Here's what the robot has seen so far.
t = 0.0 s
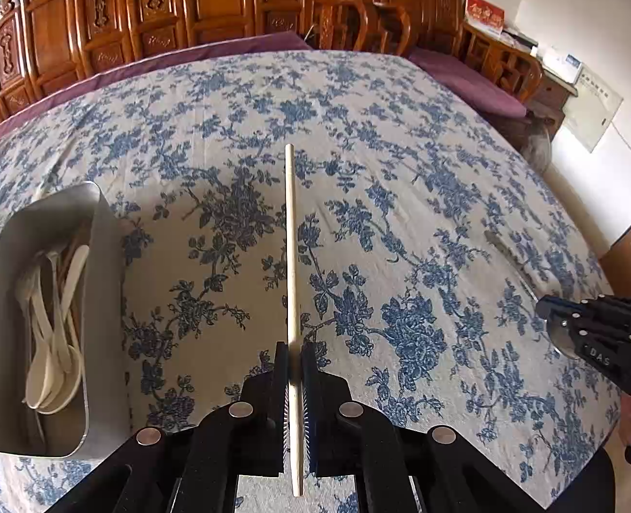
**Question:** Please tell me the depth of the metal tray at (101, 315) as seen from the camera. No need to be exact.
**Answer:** About 150 mm.

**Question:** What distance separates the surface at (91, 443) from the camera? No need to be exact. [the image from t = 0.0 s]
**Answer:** About 97 mm.

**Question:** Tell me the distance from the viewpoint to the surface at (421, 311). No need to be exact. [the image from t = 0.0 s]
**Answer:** About 216 mm.

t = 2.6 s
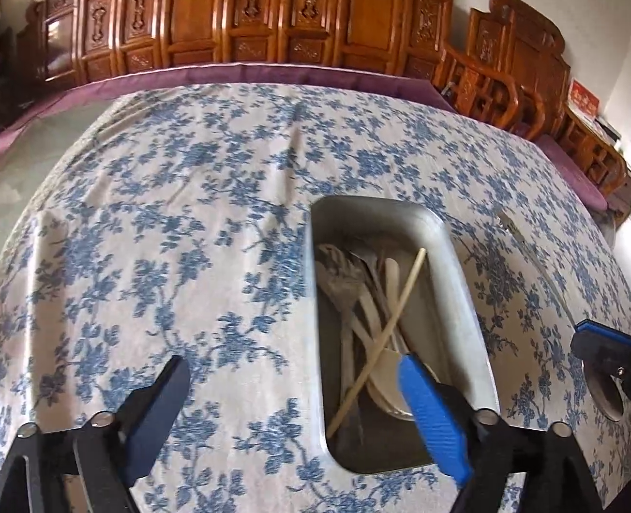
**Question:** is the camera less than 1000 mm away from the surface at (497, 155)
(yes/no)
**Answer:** Yes.

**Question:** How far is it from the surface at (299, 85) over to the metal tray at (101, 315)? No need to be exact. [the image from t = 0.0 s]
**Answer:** About 419 mm.

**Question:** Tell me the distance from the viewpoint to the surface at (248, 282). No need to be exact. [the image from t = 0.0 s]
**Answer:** About 213 mm.

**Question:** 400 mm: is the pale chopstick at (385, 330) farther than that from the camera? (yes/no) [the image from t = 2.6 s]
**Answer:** No.

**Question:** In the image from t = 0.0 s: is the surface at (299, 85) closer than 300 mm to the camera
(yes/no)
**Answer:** No.

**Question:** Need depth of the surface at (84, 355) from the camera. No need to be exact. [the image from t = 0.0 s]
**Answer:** About 117 mm.

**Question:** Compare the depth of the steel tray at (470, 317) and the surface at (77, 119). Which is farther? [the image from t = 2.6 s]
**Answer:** The surface at (77, 119).

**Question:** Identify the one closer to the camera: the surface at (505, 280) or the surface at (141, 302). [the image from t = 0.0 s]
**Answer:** The surface at (141, 302).

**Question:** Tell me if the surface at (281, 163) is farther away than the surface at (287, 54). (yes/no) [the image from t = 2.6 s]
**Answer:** No.

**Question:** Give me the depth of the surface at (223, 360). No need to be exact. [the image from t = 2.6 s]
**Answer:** About 203 mm.

